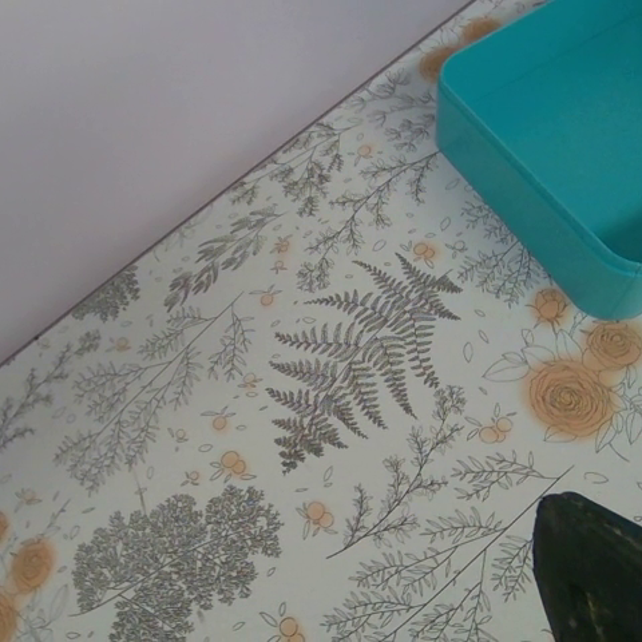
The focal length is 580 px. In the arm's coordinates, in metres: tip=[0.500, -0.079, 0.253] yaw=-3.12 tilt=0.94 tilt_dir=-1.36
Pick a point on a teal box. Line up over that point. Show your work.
Teal box: at (626, 119)
Where the gripper would land: (377, 589)
Offset right in the image ≈ 0.191 m
Offset up in the image ≈ 0.272 m
Image right, in the arm's axes = (cos(yaw), sin(yaw)) = (cos(-3.12), sin(-3.12)) = (-1.000, -0.022)
Image up, in the arm's axes = (-sin(yaw), cos(yaw)) = (0.022, -1.000)
Move = offset right × image right + offset up × image up = 0.191 × (-1.000, -0.022) + 0.272 × (0.022, -1.000) = (-0.185, -0.276) m
Goal = tip + move = (0.500, -0.079) + (-0.185, -0.276) = (0.315, -0.355) m
Distance to move = √((-0.185)² + (-0.276)²) = 0.332 m
Lined up before moving (within 0.02 m)? 0.332 ≥ 0.02, so no
